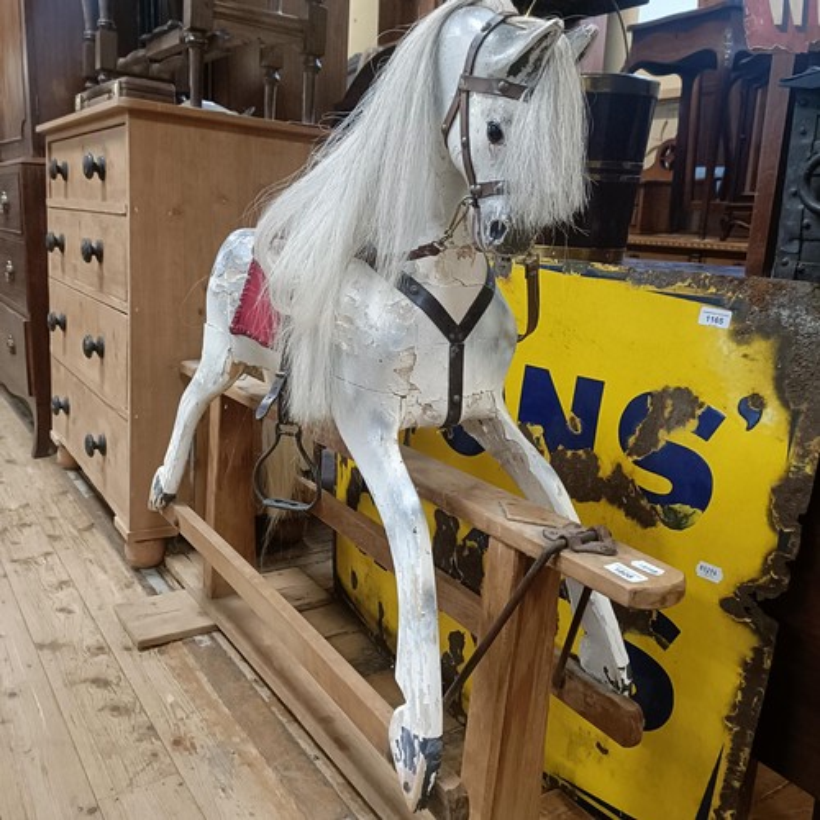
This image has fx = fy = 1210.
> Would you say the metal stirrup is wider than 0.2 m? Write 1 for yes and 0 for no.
0
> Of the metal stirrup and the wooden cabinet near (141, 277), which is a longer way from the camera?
the wooden cabinet
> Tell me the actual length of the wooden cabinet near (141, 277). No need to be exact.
1.1 m
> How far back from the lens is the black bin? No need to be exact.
2.3 m
